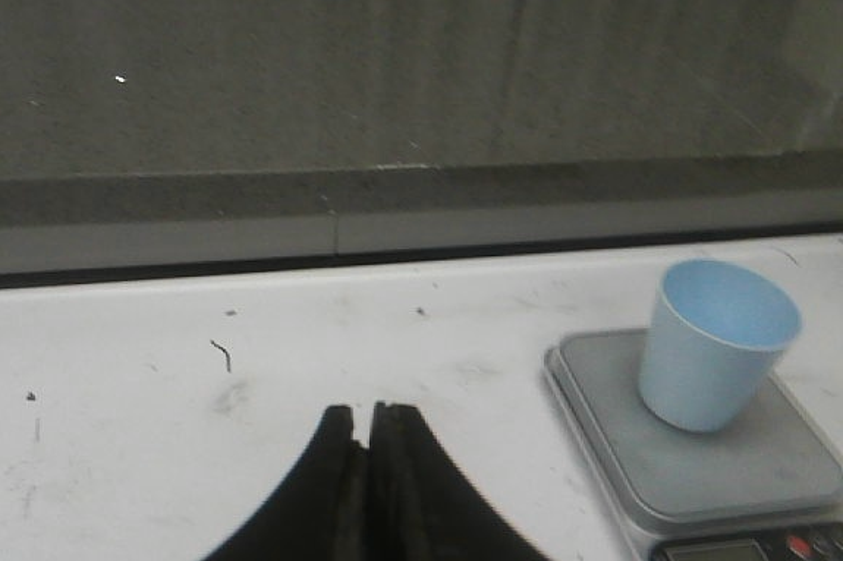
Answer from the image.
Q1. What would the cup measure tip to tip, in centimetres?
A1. Probably 10.2 centimeters.

